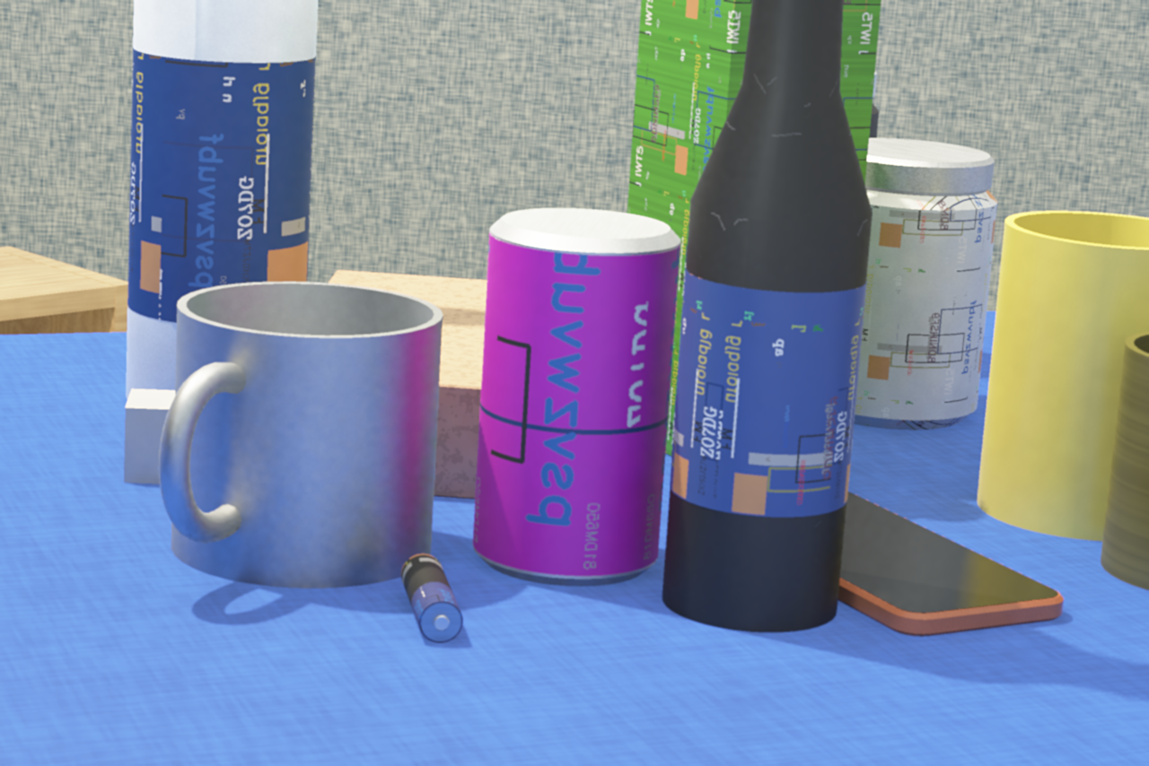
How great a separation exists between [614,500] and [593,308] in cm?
6.9

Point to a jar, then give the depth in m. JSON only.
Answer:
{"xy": [925, 283], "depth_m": 1.112}

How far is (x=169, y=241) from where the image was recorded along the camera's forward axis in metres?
1.063

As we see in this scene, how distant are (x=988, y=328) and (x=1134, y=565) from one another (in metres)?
0.446

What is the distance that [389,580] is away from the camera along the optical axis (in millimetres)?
879

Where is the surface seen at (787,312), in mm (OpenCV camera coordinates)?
(68, -23, 824)

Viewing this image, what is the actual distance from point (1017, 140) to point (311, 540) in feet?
10.512

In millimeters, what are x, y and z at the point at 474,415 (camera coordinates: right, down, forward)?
(-38, 12, 975)

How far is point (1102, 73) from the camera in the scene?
392.0cm

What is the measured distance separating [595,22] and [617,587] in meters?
3.075

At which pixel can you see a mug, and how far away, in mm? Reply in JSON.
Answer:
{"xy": [302, 433], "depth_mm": 853}

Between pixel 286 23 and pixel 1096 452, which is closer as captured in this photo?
pixel 1096 452

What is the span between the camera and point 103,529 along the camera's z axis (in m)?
0.917

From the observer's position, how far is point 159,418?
97.2cm

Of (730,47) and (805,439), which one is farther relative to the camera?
(730,47)

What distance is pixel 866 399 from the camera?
44.34 inches

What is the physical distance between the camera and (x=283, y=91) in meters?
1.057

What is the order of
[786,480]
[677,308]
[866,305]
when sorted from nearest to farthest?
[786,480] < [677,308] < [866,305]

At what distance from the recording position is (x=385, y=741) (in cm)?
73.5
